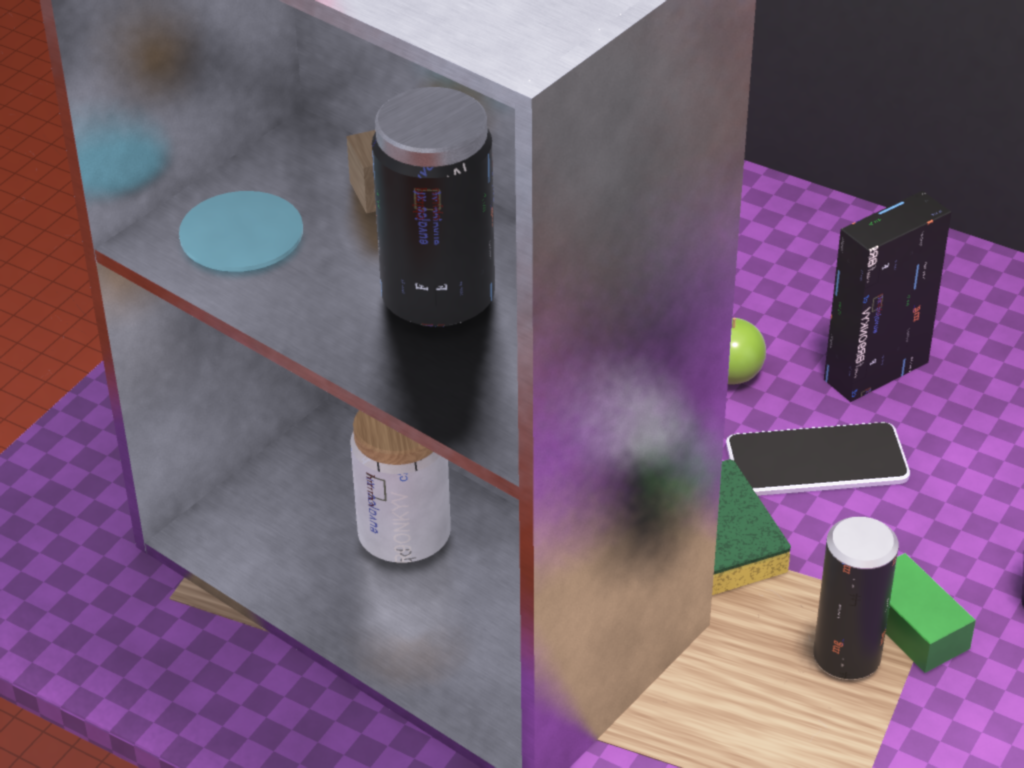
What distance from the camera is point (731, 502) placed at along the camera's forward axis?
1845 millimetres

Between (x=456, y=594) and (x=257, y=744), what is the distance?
0.671ft

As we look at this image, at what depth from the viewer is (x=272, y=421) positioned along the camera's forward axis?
191.7 cm

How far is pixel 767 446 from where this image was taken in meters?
1.93

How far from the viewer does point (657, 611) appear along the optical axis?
5.544 ft

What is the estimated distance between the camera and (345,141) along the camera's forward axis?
1.73 metres

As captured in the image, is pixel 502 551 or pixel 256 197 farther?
pixel 502 551

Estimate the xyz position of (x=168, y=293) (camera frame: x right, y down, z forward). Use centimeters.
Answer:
(-24.5, -6.4, 160.3)

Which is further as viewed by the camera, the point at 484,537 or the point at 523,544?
the point at 484,537

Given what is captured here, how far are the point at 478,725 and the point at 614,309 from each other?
0.42 meters

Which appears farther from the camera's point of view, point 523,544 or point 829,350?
point 829,350

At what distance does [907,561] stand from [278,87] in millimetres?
619

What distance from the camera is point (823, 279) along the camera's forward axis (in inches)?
82.95

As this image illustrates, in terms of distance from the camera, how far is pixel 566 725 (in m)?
1.64

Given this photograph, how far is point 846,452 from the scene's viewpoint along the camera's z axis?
1.92m

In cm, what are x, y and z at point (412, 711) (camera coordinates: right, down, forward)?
(-7.6, 24.9, 170.9)

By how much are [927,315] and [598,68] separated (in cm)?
76.9
